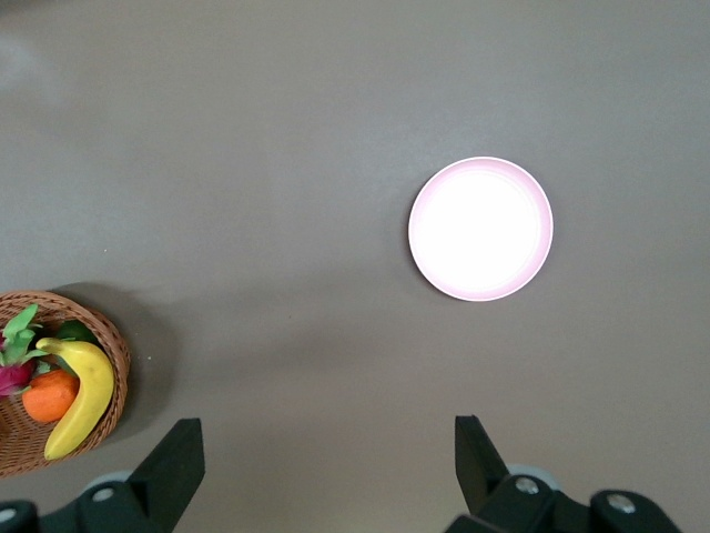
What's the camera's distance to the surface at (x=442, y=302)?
62.0 centimetres
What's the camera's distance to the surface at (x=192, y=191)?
61.1 centimetres
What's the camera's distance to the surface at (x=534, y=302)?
61.6 centimetres
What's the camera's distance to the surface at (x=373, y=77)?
58.5 centimetres
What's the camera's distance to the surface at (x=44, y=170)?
61.3 centimetres
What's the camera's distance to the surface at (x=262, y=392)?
64.5 centimetres
